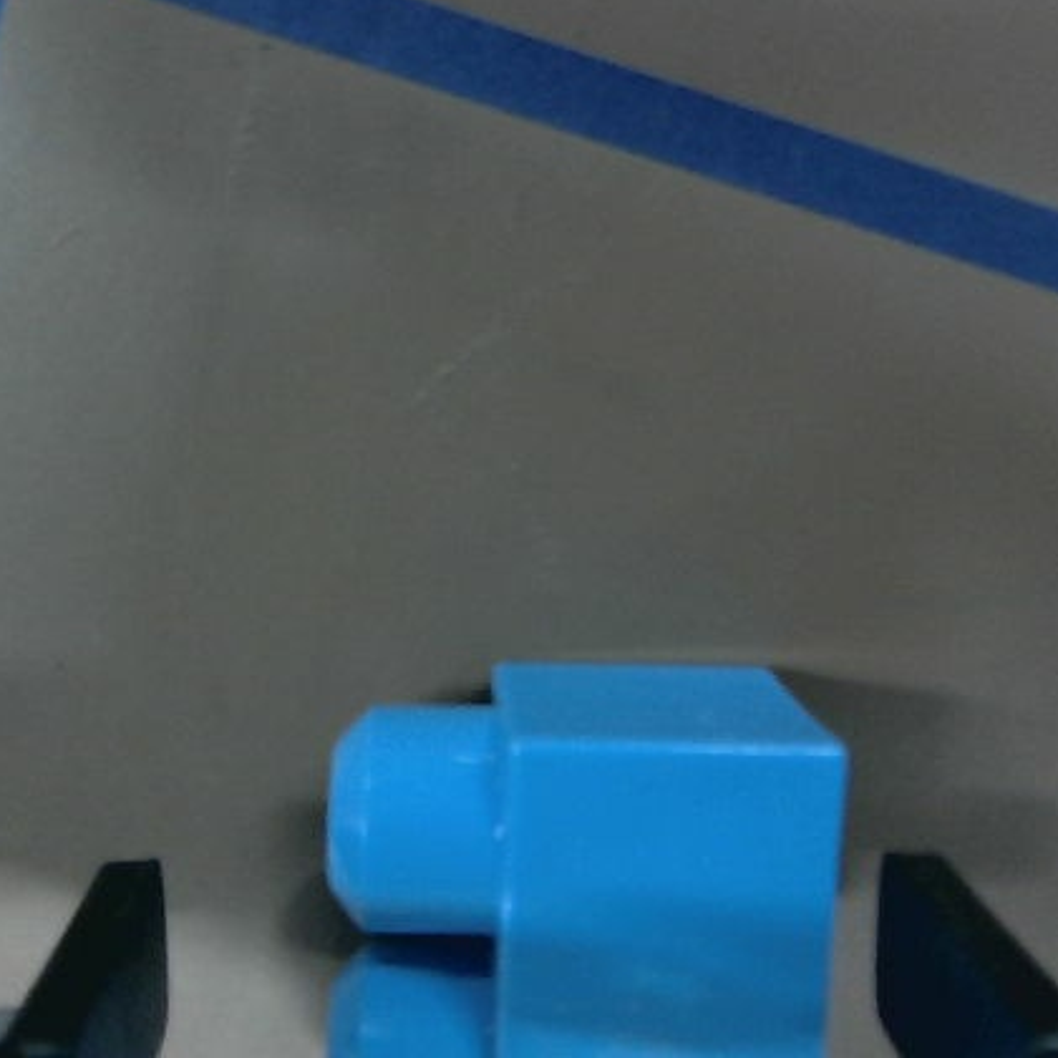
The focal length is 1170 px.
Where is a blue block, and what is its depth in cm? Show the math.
Position in the image: (628, 824)
Opposite edges: (328, 861), (837, 861)
Size in pixels = 837 - 328 = 509 px
Physical size ≈ 5.7 cm
Distance from the camera = focal length * physical size / size in pixels = 1170 * 5.7 / 509 = 13.1 cm
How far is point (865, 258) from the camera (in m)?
0.154
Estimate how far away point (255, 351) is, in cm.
15.3
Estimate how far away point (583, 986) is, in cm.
13.0
